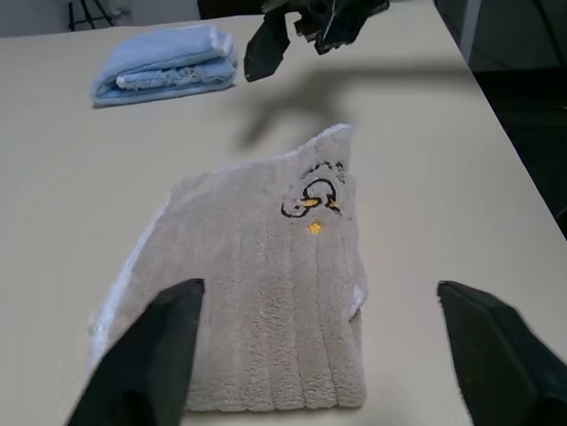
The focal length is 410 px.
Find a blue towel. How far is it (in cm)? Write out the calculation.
Location: (176, 62)
Edge pixels: (100, 72), (235, 54)
Size in pixels = √((235 - 100)² + (72 - 54)²) = 136 px
Real size ≈ 15.3 cm
Distance = focal length × real size / size in pixels = 410 × 15.3 / 136 = 46.1 cm
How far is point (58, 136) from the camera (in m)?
0.44
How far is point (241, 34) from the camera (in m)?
0.65
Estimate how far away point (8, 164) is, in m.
0.40
